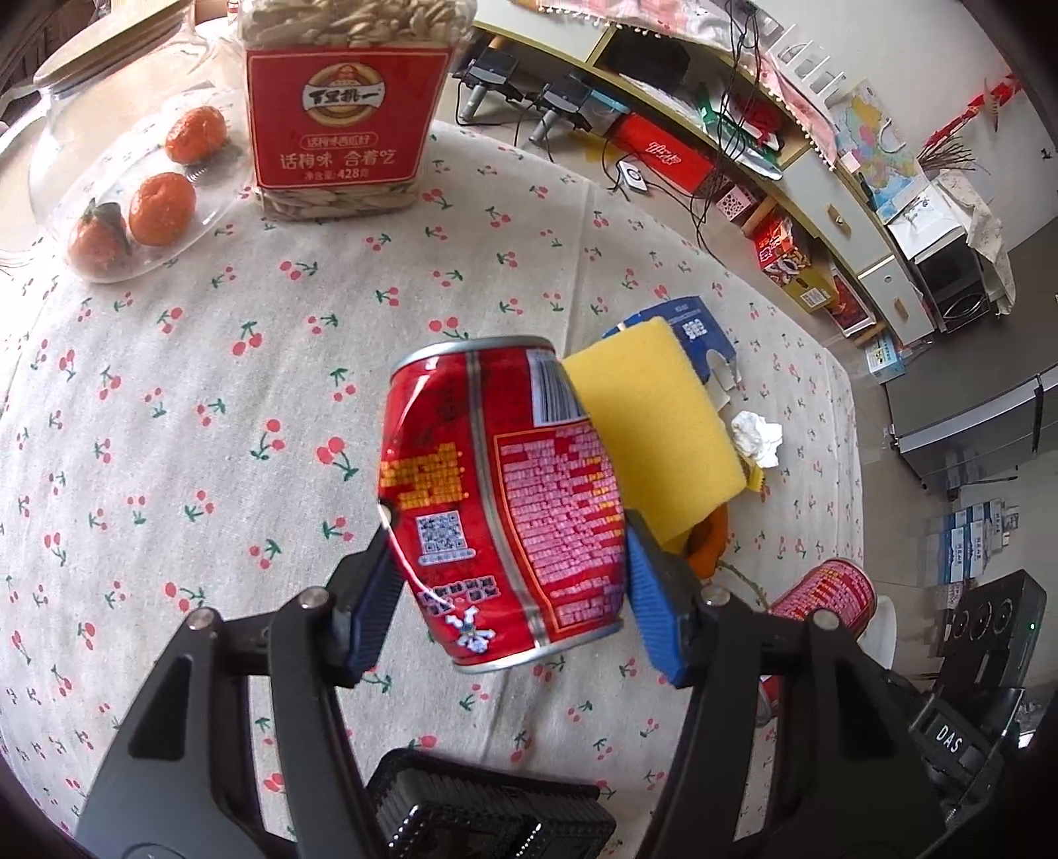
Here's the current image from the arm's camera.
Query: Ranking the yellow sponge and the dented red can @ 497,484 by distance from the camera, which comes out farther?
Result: The yellow sponge.
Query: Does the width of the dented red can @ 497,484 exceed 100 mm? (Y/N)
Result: N.
